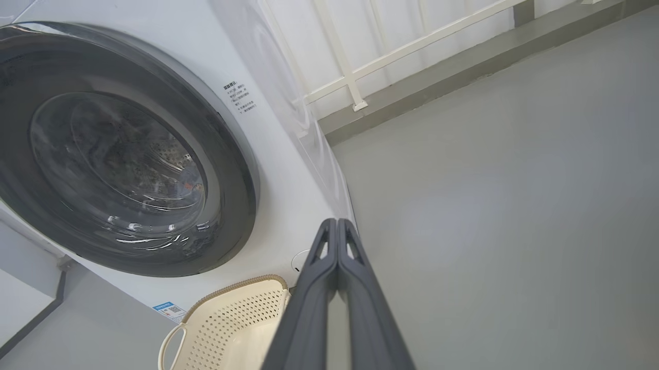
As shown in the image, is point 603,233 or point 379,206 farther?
point 379,206

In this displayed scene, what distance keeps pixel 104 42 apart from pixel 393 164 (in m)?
0.79

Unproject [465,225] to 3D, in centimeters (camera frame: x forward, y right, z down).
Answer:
(57.6, 31.8, 9.7)

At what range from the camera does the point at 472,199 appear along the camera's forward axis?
62.2 cm

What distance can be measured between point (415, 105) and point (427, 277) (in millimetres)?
886

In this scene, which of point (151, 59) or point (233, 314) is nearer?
point (151, 59)

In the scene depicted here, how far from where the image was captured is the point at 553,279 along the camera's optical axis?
417 mm

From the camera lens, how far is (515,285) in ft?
1.44

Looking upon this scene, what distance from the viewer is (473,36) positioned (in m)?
1.18

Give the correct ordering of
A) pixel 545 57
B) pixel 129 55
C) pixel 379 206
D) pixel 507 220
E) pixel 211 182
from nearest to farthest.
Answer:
1. pixel 129 55
2. pixel 211 182
3. pixel 507 220
4. pixel 379 206
5. pixel 545 57

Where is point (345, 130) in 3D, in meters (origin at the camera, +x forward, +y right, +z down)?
(1.160, 0.084, -0.244)

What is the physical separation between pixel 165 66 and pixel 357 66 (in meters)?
0.97

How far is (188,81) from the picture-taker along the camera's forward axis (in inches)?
12.89

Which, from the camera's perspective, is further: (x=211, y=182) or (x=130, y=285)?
(x=130, y=285)

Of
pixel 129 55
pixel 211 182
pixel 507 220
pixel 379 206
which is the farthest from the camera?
pixel 379 206

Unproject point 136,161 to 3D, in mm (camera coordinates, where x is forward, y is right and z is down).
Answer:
(498, -380, -44)

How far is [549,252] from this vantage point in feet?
1.48

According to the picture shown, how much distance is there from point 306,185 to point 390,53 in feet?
3.02

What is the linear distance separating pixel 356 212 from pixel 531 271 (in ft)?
1.45

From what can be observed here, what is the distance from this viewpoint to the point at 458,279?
49.1 centimetres

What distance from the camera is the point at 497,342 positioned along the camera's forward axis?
387mm

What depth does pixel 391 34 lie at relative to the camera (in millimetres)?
1097
